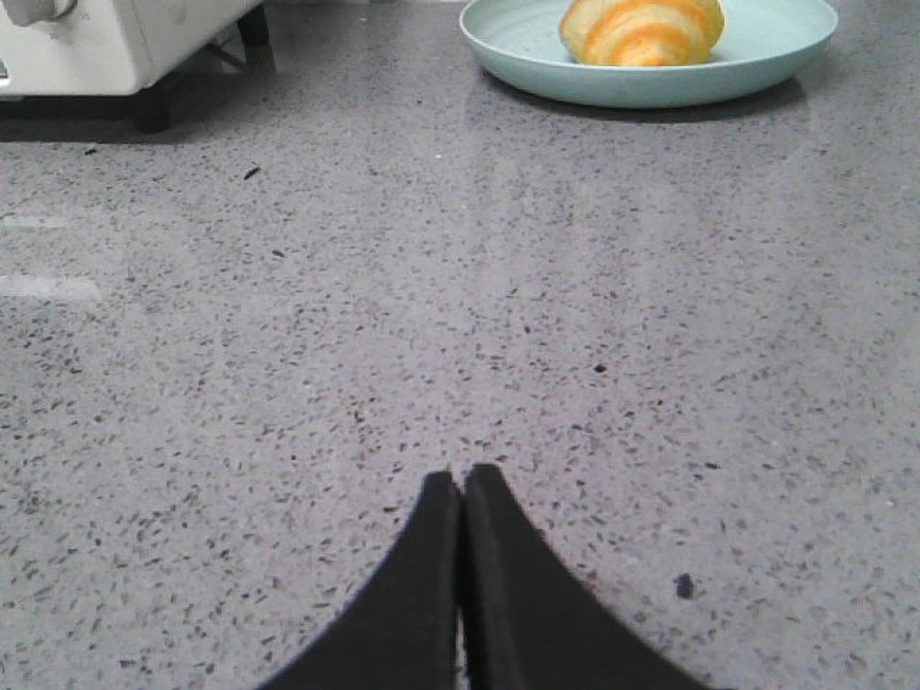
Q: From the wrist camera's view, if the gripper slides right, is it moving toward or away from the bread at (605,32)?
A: toward
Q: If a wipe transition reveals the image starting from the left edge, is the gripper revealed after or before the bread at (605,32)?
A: before
